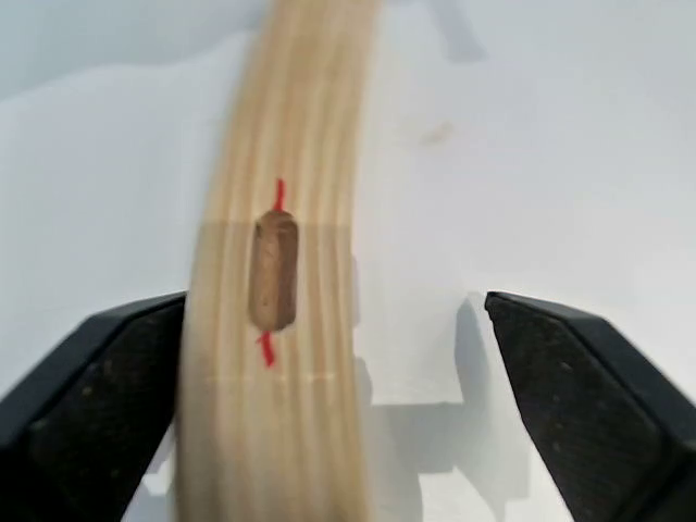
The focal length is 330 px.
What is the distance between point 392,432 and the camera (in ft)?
0.326

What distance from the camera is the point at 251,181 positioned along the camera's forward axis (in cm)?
8.8

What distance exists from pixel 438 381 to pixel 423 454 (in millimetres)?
22

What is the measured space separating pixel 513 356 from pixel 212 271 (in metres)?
0.078

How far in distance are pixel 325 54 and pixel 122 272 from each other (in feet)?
0.316

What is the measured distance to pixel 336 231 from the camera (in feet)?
0.301

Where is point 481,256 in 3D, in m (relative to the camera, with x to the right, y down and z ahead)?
(0.046, -0.008, 0.115)

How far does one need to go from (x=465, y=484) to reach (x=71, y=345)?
0.105 metres

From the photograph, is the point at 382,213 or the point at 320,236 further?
the point at 382,213

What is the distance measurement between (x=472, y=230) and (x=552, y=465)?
0.242 ft

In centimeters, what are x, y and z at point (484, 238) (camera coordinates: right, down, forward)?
(4.8, -1.4, 11.6)

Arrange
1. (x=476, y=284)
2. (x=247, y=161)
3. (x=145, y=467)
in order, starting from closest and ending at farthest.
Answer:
(x=145, y=467), (x=247, y=161), (x=476, y=284)

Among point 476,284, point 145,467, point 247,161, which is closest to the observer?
point 145,467

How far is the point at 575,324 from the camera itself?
0.067m

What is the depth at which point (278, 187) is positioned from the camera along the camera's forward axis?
89 millimetres

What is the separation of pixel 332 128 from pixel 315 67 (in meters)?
0.021

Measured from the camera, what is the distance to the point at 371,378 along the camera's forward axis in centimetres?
10.3

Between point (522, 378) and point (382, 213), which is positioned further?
point (382, 213)

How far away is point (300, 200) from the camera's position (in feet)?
0.294

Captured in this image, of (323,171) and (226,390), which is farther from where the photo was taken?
(323,171)

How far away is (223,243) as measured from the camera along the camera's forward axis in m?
0.082

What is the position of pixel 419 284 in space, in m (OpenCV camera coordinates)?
(0.024, 0.002, 0.111)

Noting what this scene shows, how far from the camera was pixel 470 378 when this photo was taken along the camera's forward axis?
104mm
